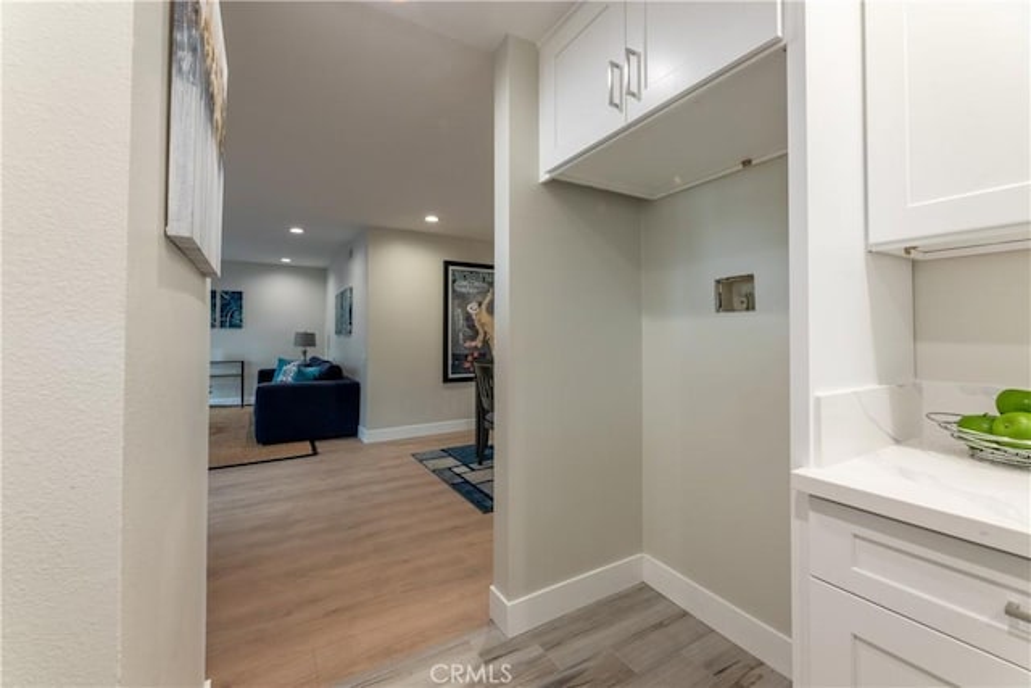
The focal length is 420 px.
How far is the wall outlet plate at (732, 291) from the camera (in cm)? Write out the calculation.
Edges: (714, 293), (755, 293)
Actual size ≈ 16.0 cm
Size in the image = 755 - 714 = 41 px
Distance = focal length · actual size / size in the image = 420 · 16.0 / 41 = 163.9 cm
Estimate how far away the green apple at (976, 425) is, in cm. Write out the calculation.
Edges: (957, 421), (992, 427)
Actual size ≈ 8.0 cm
Size in the image = √((992 - 957)² + (427 - 421)²) = 36 px
Distance = focal length · actual size / size in the image = 420 · 8.0 / 36 = 93.3 cm
